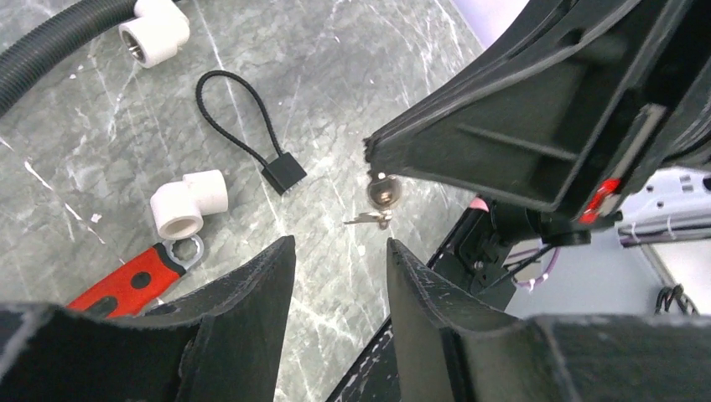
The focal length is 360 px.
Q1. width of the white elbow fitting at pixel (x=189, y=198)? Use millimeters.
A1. 57 mm

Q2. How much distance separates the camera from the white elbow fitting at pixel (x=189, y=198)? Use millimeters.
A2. 287 mm

